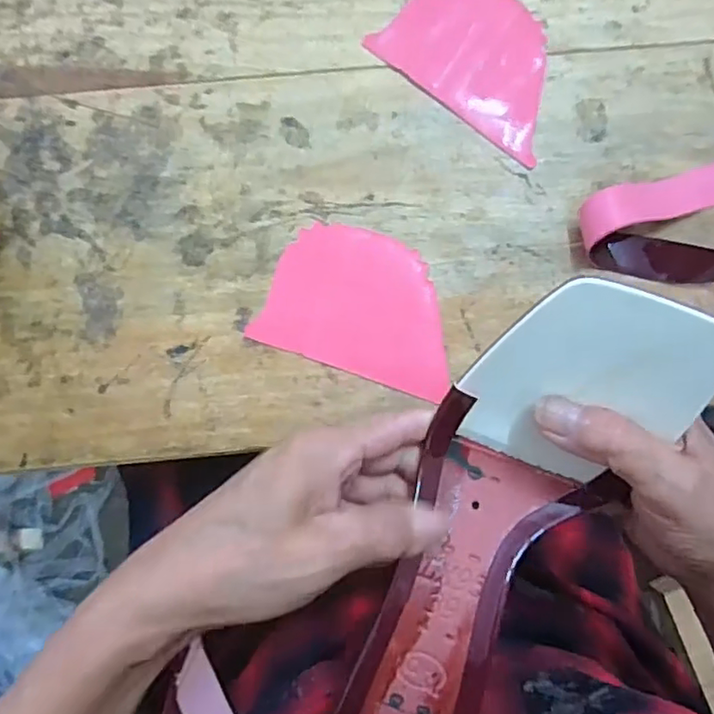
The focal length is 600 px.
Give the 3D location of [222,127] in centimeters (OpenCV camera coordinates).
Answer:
(-8.7, -14.9, 39.2)

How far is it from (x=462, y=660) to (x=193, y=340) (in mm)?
235

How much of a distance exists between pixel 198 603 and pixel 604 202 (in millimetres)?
311

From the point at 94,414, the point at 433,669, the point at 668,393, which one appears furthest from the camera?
the point at 94,414

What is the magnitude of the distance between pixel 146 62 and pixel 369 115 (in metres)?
0.152

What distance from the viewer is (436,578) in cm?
26.0

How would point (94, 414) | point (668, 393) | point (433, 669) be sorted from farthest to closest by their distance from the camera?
1. point (94, 414)
2. point (433, 669)
3. point (668, 393)

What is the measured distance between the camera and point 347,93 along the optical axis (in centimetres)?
39.3

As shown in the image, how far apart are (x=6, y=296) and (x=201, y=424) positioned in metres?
0.147

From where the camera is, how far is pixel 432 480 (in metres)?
0.271

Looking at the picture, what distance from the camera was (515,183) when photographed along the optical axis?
382mm

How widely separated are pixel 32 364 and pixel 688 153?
1.434ft

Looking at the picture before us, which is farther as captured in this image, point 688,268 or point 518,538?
point 688,268

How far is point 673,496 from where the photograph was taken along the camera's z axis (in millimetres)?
225

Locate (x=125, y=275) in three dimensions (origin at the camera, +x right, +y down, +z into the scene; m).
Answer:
(-0.143, -0.051, 0.380)

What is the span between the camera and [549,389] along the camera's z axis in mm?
249

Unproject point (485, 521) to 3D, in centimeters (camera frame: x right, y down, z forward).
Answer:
(5.8, 7.4, 26.9)

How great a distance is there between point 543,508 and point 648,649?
22.4 cm

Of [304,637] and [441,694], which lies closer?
[441,694]

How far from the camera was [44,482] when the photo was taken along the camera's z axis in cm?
104.0

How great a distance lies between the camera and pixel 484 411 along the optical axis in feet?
0.857

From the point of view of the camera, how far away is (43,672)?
224 millimetres
